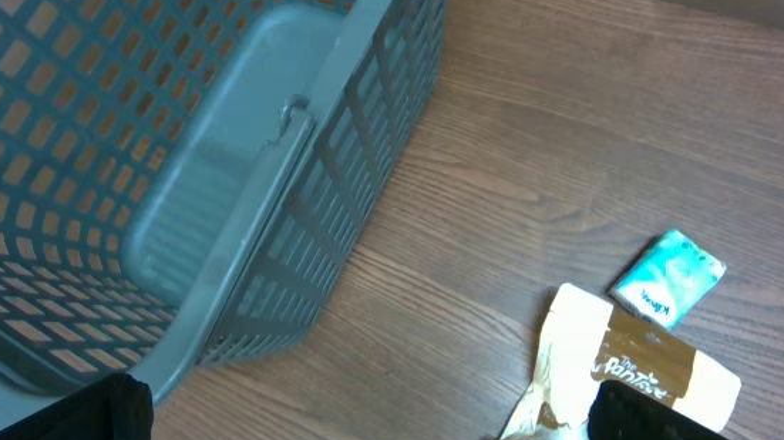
(1) In a selfie-style mirrored version of this photo, is the green packet at (675, 272) on the left side?
A: yes B: no
Solution: A: yes
(2) Imagine wiping the image blank with a sideways stroke beginning at the right border. Does the basket at (160, 123) vanish ahead of the centre point?
A: yes B: no
Solution: B: no
